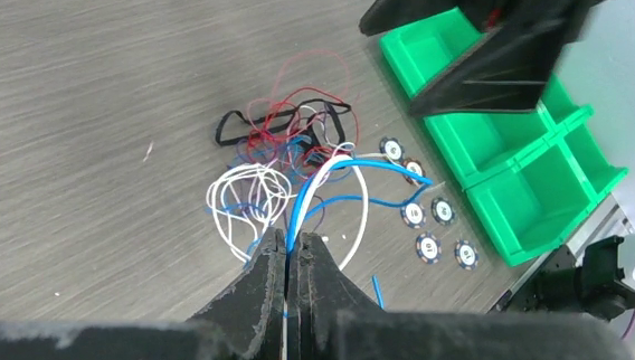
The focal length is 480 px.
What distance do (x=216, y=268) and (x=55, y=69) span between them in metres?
0.255

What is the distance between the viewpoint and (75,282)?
0.418 meters

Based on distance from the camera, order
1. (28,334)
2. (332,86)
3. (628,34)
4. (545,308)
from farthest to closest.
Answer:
(628,34) > (545,308) > (332,86) > (28,334)

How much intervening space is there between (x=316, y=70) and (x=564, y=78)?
1.662 ft

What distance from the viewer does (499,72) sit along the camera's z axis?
28.6 centimetres

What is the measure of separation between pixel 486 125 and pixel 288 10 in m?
0.366

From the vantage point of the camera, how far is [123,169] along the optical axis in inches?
18.56

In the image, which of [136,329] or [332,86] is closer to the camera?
[136,329]

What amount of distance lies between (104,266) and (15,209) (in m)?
0.091

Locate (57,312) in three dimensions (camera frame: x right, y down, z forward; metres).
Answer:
(-0.222, 0.113, 0.404)

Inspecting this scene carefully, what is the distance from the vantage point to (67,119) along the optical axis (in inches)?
18.10

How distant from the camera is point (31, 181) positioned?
16.78 inches

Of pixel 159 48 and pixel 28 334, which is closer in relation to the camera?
pixel 28 334

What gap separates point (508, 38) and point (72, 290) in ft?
1.287

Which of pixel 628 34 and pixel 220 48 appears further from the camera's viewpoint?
pixel 628 34

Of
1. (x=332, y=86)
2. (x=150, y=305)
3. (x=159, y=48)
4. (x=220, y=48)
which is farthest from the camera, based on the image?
(x=332, y=86)

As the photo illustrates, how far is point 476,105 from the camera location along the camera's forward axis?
11.91 inches

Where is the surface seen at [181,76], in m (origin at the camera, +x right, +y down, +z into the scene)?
(-0.153, -0.116, 0.538)

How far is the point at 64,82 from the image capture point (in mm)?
470

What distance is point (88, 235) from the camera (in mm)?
436

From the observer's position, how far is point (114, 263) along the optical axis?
43.9 cm

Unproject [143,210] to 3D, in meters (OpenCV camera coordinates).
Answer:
(-0.171, 0.030, 0.469)
